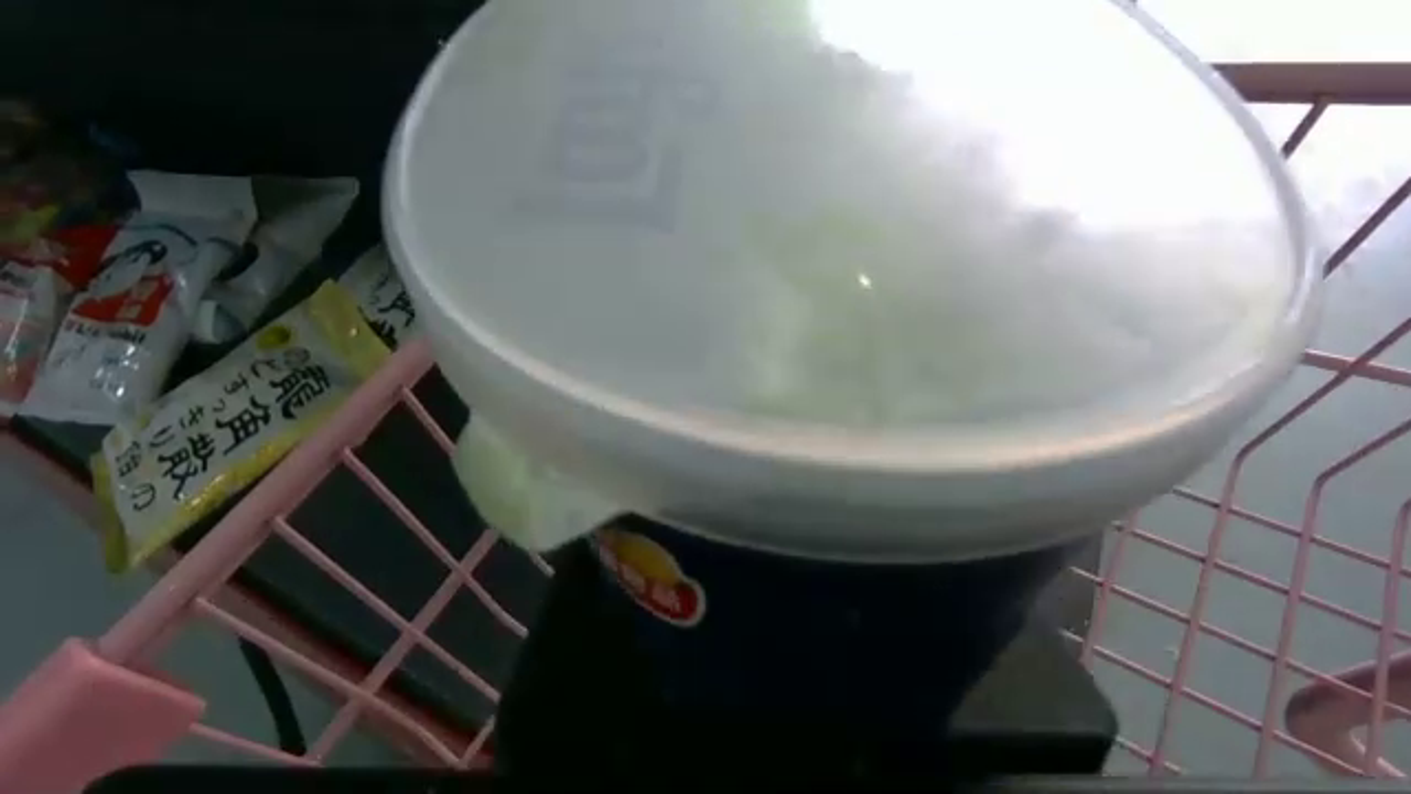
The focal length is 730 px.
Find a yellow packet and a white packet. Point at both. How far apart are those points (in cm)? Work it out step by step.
Yellow packet: pixel (179, 459), depth: about 44.6 cm
White packet: pixel (179, 241), depth: about 56.1 cm
Gap across the image: about 18.0 cm
Depth gap = 56.1 - 44.6 = 11.5 cm
Distance = sqrt(gap across the image^2 + depth gap^2) = sqrt(18.0^2 + 11.5^2) = 21.4 cm
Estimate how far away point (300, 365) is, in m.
0.482
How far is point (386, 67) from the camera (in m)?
0.497
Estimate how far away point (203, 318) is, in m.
0.532
